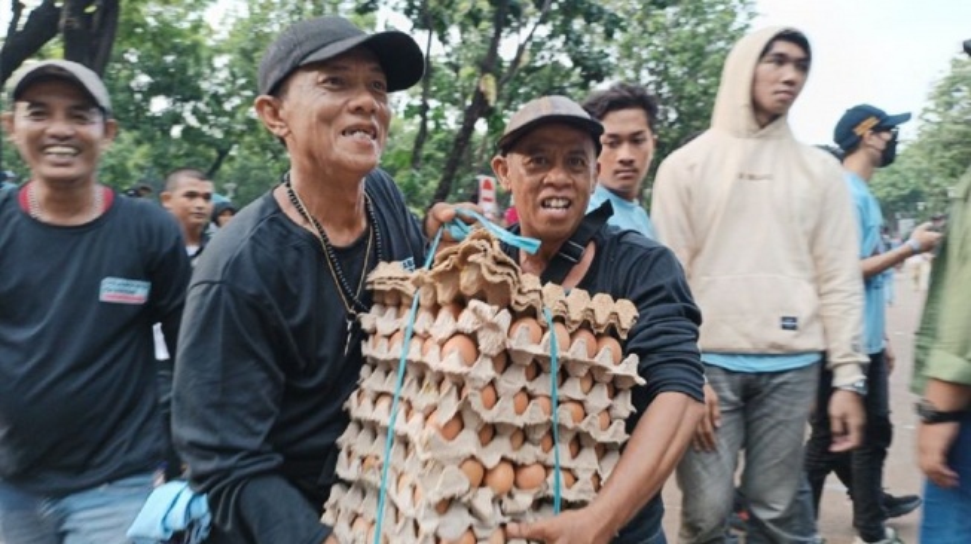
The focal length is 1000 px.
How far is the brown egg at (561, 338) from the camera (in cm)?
173.2
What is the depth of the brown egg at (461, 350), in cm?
160.8
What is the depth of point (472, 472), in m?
1.602
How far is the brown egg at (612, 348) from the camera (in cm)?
183.4
